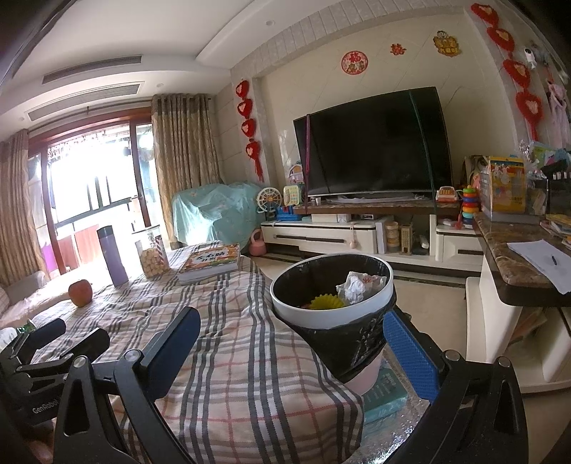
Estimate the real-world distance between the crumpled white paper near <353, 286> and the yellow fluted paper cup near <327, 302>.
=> 8cm.
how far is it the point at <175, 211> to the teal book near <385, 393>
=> 262cm.
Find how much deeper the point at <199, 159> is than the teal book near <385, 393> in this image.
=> 230cm.
